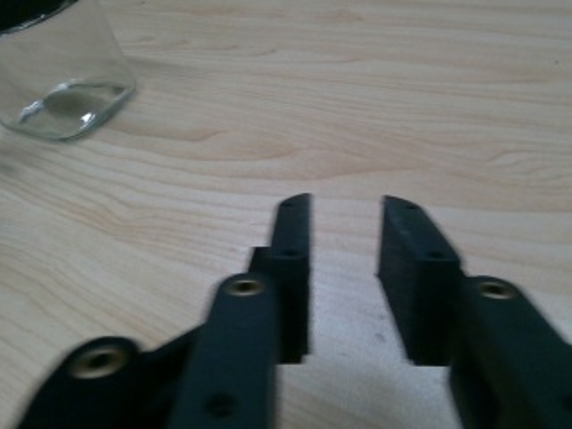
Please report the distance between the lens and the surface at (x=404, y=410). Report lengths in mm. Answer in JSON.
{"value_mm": 123}
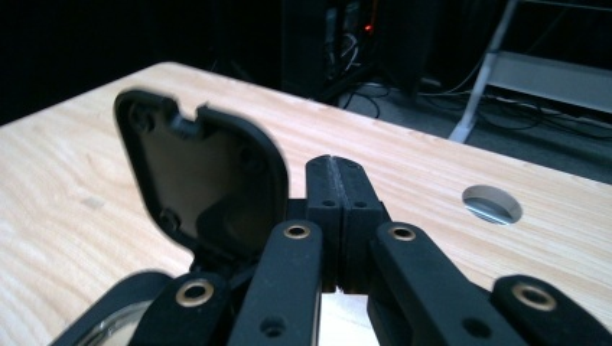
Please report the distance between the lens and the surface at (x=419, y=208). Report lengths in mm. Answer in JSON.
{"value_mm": 289}
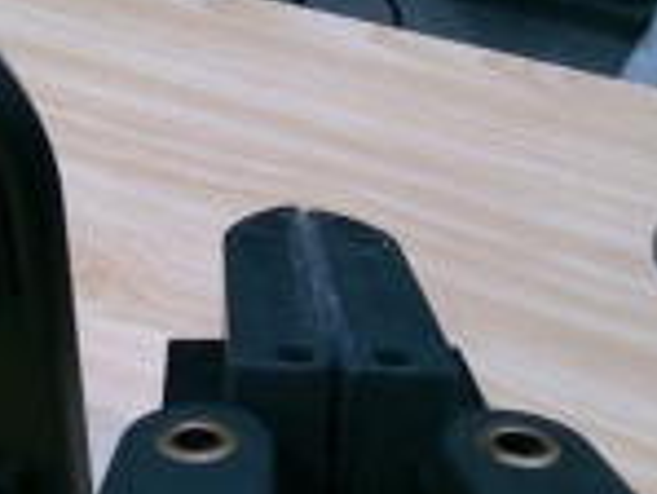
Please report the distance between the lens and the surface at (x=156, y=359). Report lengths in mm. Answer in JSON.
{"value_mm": 264}
